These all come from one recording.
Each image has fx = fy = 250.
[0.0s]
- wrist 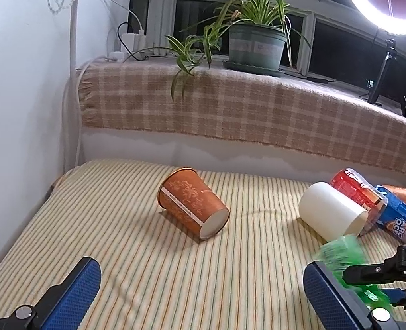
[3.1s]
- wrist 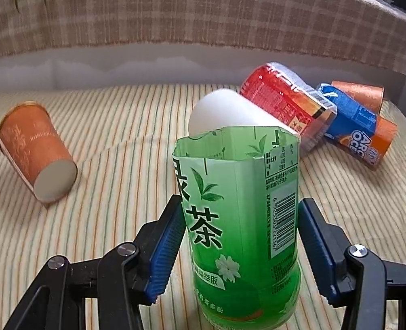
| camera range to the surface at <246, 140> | 13.2 cm |
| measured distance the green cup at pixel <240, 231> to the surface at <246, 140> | 5.3 cm |
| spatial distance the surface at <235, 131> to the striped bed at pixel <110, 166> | 16.7 cm |
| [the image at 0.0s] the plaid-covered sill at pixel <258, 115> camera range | 46.5 cm |
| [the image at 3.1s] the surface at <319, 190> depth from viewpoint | 25.3 cm |
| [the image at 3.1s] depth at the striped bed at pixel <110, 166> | 25.2 cm |
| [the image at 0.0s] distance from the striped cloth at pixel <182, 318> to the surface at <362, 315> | 19.7 cm |
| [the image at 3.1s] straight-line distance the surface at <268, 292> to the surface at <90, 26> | 37.0 cm |
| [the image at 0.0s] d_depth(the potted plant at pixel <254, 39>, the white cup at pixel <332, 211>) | 18.2 cm |
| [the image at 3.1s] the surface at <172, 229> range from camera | 10.6 cm |
